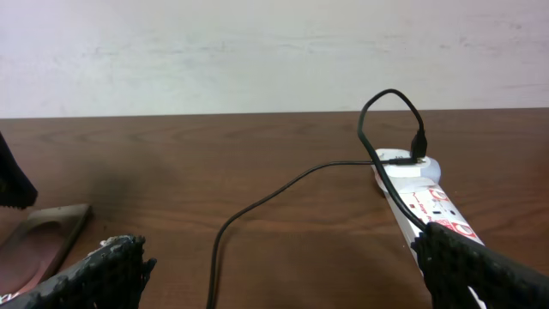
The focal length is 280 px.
**For point (x=111, y=113) and point (x=293, y=219), whose distance to the camera is larger? Reply in plain English.**
Probably point (x=111, y=113).

**Is it the white adapter located at (x=407, y=167) or point (x=331, y=99) that's farther from the camera? Reply in plain English.**
point (x=331, y=99)

**Where along the depth axis is point (x=315, y=23), counting from the camera? No need to be exact. Reply in plain English.**
About 50 cm.

**Find the distance between point (x=192, y=129) and the camera. No need to be exact. Reply in plain English.**
I'd say 55 cm.

**Is point (x=249, y=58) in excess of 100 cm from the lens?**
Nope

**Please report the distance between the lens and point (x=150, y=86). No need to be exact. Reply in plain English.**
Maybe 59 cm.

**What is the true 3D distance from point (x=315, y=23) to the white adapter located at (x=407, y=167)? No need to be exact. Reply in plain English.**
That's roughly 31 cm.

